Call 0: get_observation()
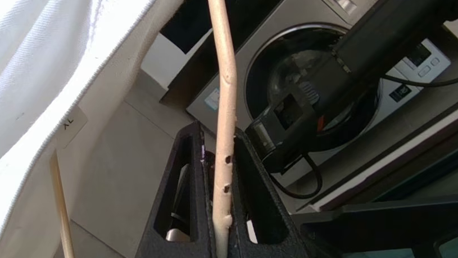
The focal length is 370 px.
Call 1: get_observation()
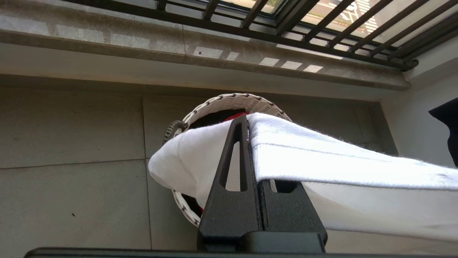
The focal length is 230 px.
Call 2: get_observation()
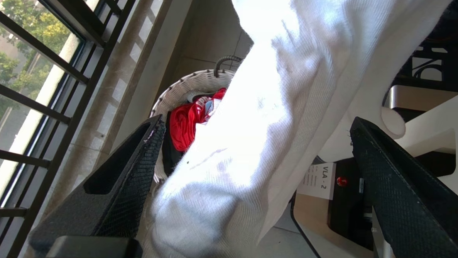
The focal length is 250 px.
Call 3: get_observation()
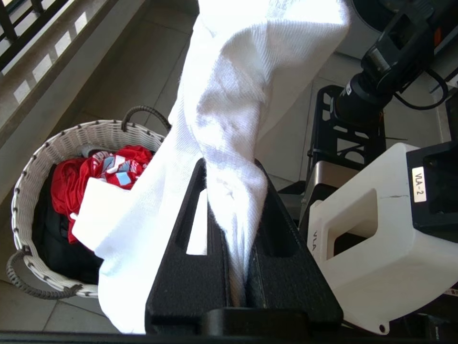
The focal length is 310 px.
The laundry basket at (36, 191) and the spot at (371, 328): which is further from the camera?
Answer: The farther one is the laundry basket at (36, 191).
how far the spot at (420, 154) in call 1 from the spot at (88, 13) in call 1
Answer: ~1.55m
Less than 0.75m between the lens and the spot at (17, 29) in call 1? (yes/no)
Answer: yes
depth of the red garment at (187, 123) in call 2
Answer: The depth is 0.70m.
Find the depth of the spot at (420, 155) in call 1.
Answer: It's roughly 1.20m from the lens.
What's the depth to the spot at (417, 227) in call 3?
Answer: Depth: 0.30m.
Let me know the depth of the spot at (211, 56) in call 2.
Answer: Looks like 1.10m.
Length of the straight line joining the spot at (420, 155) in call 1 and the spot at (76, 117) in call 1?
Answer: Estimated: 1.58m.
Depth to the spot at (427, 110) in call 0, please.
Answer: Estimated at 1.37m.
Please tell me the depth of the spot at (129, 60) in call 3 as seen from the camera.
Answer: The depth is 1.25m.
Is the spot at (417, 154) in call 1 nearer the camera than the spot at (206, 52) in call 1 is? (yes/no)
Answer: no
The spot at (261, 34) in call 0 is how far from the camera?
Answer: Around 1.36m.
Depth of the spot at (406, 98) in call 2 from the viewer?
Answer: The spot at (406, 98) in call 2 sits about 0.49m away.
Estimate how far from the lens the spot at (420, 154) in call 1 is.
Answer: 1.21m, roughly.
